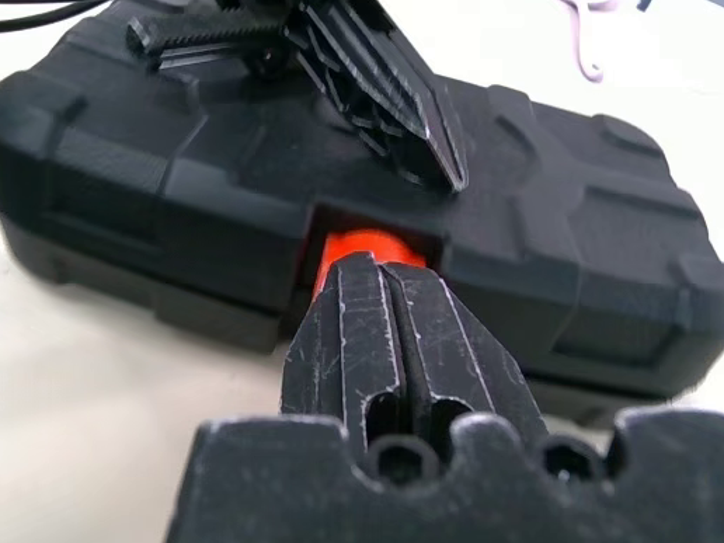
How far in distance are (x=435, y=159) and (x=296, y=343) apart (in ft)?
0.34

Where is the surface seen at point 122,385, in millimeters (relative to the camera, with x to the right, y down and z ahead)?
(-69, 33, 158)

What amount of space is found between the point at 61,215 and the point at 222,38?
2.70 inches

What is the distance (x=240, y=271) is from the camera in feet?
0.48

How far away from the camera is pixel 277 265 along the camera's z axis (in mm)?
144

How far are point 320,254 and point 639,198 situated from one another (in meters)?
0.12

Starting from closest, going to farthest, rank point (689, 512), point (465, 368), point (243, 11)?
point (689, 512), point (465, 368), point (243, 11)

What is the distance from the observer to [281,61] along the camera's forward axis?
17.9 centimetres

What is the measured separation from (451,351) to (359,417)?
0.01 meters

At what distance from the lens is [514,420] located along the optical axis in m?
0.06

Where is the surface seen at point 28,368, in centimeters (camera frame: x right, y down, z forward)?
(-9.5, 2.8, 15.4)

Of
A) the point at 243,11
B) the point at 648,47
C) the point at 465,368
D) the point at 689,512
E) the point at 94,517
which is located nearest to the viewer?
the point at 689,512

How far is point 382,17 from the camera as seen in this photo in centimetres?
16.8

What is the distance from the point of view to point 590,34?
0.54m

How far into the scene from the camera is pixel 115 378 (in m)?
0.16

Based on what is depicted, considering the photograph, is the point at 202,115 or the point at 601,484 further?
the point at 202,115

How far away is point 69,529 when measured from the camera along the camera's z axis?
0.13 m

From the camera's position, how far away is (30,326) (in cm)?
16.3

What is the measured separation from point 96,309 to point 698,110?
482 mm

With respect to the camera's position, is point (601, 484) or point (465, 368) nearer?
point (601, 484)

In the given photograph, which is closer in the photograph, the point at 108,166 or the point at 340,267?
the point at 340,267

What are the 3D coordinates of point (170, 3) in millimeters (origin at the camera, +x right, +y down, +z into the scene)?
(-69, -97, 194)

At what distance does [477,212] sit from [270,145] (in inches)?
2.47
